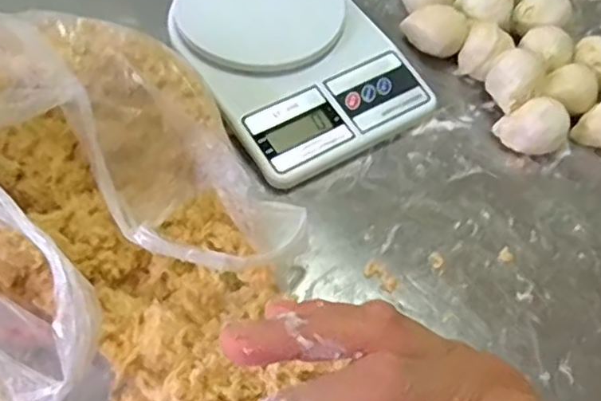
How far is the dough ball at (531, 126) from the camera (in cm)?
48.5
